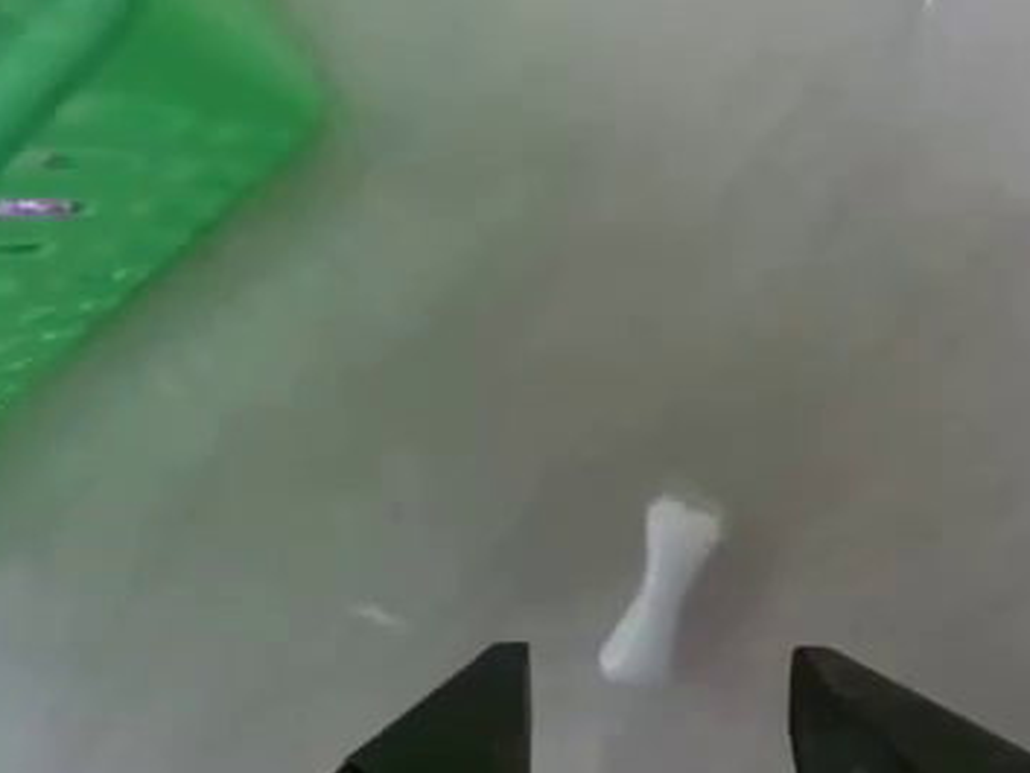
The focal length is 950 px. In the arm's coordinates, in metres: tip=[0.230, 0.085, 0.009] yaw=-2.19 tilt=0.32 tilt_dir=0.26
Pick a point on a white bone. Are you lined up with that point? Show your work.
White bone: pixel (649, 587)
Where the gripper would land: (684, 649)
Offset right in the picture ~ -0.005 m
Offset up in the picture ~ 0.009 m
Picture right, in the arm's axes = (cos(yaw), sin(yaw)) = (cos(-2.19), sin(-2.19)) = (-0.580, -0.814)
Picture up, in the arm's axes = (-sin(yaw), cos(yaw)) = (0.814, -0.580)
Move = offset right * picture right + offset up * picture up = -0.005 * (-0.580, -0.814) + 0.009 * (0.814, -0.580) = (0.010, -0.001) m
Target = tip + move = (0.230, 0.085) + (0.010, -0.001) = (0.240, 0.084) m
Distance to move = sqrt(0.010**2 + (-0.001)**2) = 0.010 m
Lined up (within 0.02 m)? 0.010 < 0.02, so yes
